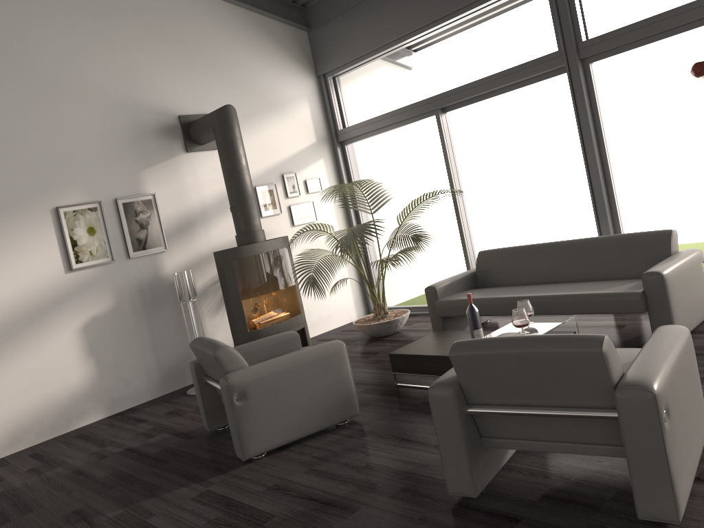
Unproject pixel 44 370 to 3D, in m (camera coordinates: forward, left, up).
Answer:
(5.16, 2.61, -1.11)

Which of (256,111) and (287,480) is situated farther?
(256,111)

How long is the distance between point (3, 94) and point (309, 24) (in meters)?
3.67

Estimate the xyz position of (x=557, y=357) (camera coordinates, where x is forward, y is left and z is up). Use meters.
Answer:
(2.32, -0.78, -0.45)

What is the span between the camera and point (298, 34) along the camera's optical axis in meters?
7.47

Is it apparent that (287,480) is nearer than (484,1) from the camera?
Yes

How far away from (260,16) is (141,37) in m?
1.58

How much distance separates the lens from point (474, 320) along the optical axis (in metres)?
4.21

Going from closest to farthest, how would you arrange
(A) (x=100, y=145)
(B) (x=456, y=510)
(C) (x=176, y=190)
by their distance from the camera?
(B) (x=456, y=510) < (A) (x=100, y=145) < (C) (x=176, y=190)

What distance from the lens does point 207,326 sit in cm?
623

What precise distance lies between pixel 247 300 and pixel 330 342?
7.90 feet

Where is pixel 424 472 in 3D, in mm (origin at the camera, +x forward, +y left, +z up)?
(3045, -363, -1161)

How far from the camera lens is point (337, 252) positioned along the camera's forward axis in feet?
24.7

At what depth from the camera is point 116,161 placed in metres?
5.77

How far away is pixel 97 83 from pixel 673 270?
5131mm

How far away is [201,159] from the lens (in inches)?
251

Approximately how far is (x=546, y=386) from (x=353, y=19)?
5581 mm

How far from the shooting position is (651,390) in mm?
2141

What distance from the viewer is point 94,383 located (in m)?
5.43

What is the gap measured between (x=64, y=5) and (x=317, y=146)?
308cm

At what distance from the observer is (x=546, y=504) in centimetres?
252

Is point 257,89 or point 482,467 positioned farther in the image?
point 257,89

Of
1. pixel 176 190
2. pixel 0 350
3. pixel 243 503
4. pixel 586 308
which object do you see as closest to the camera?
pixel 243 503
